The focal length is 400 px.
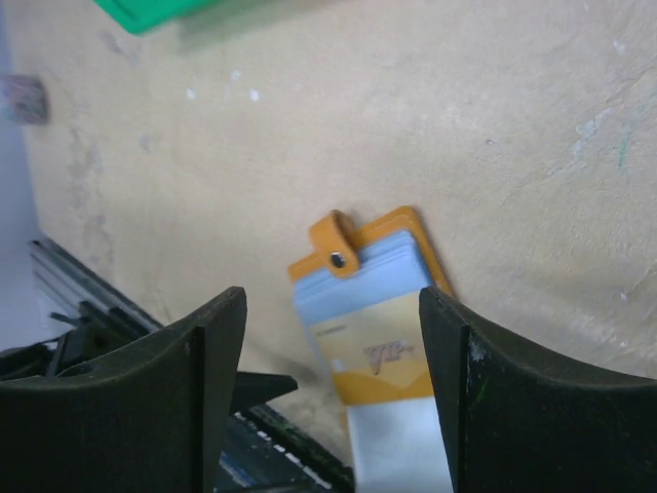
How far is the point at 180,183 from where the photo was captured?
0.33 metres

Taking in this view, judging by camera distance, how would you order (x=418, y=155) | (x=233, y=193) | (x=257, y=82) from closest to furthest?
1. (x=418, y=155)
2. (x=257, y=82)
3. (x=233, y=193)

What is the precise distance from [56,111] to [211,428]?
503 mm

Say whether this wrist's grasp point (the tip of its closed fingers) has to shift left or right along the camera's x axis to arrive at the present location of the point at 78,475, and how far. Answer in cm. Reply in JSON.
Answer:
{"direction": "left", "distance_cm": 3.7}

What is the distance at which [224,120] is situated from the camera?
0.913 ft

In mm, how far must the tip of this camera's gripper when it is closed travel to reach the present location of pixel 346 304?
77

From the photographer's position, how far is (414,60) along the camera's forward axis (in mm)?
185

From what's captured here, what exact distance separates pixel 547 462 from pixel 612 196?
0.12 m

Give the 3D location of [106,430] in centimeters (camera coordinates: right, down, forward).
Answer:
(-3.4, 2.7, 6.0)

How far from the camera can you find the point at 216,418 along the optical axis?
0.11 metres

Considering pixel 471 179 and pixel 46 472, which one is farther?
pixel 471 179

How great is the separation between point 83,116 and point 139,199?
0.422 ft

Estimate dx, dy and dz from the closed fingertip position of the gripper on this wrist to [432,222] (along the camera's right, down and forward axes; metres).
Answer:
(0.049, -0.030, 0.048)

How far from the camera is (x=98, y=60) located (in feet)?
1.23

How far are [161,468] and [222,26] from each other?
0.27m

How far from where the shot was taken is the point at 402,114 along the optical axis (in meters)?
0.20

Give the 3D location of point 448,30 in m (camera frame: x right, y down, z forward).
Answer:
(0.049, -0.096, 0.173)

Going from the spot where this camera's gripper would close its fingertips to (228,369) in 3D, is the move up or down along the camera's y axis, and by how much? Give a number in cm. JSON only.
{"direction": "down", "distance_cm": 2.0}

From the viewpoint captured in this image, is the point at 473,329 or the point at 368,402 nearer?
the point at 473,329

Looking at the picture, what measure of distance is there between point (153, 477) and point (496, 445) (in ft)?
0.22

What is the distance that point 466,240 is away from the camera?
0.618 feet

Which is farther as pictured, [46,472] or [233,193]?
[233,193]

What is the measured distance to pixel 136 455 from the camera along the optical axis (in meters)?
0.07

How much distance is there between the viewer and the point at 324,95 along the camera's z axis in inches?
8.69

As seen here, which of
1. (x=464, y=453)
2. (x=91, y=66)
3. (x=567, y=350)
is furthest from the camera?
(x=91, y=66)

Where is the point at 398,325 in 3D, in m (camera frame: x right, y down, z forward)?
(0.032, 0.037, 0.206)
